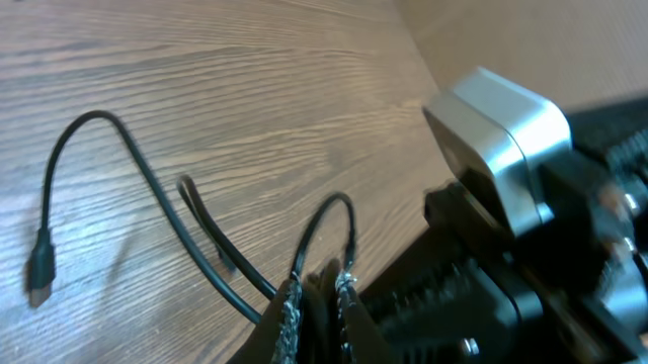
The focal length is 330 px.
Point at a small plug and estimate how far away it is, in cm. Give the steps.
Pixel: (42, 268)
Opposite edges: (40, 305), (43, 230)
Size in the image = sqrt((43 - 40)^2 + (305 - 230)^2) = 75 px
Physical size ≈ 4.9 cm
Distance = focal length * physical size / size in the image = 330 * 4.9 / 75 = 21.6 cm
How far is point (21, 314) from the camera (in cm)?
20.4
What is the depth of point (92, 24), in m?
0.30
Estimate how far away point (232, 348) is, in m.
0.28
